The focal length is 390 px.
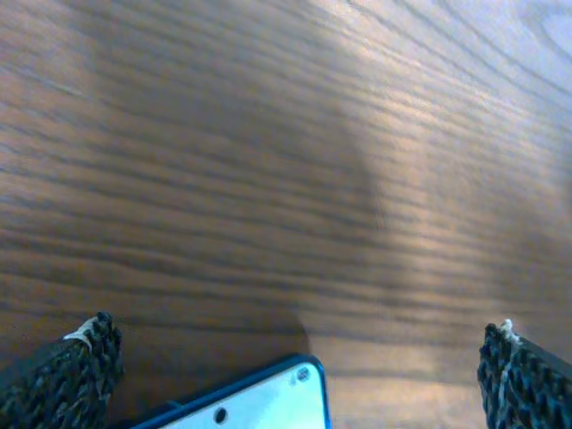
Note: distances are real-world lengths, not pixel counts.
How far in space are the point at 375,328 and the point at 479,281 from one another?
61 mm

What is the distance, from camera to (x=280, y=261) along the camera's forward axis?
0.124m

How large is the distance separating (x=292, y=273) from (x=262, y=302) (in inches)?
0.53

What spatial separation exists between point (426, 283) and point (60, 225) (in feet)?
0.414

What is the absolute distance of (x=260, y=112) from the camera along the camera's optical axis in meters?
0.127

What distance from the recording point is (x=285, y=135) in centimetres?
13.0

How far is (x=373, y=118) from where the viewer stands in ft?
0.490

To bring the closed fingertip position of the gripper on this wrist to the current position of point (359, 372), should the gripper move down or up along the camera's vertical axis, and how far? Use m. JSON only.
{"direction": "down", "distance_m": 0.021}

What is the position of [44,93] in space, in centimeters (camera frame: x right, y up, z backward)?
(-6.1, 3.1, -10.0)

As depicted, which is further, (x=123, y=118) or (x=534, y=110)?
(x=534, y=110)

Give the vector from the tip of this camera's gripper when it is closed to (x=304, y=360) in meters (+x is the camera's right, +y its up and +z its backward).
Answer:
(0.003, -0.010, -0.021)

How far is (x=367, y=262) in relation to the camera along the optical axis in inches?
5.48

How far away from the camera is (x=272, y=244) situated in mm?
123

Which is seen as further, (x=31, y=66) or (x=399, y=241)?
(x=399, y=241)

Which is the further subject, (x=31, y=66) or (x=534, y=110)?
(x=534, y=110)

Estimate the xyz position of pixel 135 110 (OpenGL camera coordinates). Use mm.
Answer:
(-42, 29, -109)

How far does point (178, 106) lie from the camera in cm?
11.5

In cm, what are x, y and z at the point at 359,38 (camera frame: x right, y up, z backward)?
(2.9, 6.9, -15.1)

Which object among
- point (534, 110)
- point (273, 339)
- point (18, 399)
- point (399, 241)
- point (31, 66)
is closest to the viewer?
point (18, 399)

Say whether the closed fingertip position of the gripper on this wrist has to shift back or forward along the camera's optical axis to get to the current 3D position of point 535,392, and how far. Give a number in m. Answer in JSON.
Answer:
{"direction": "back", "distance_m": 0.020}

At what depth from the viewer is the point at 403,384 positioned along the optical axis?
0.460 feet

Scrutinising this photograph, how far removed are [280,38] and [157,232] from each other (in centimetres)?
7.8

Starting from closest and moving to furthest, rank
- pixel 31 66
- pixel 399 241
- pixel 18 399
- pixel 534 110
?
pixel 18 399
pixel 31 66
pixel 399 241
pixel 534 110

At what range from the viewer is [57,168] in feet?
0.325

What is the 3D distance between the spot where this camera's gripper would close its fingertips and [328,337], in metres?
0.036

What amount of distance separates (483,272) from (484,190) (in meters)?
0.038
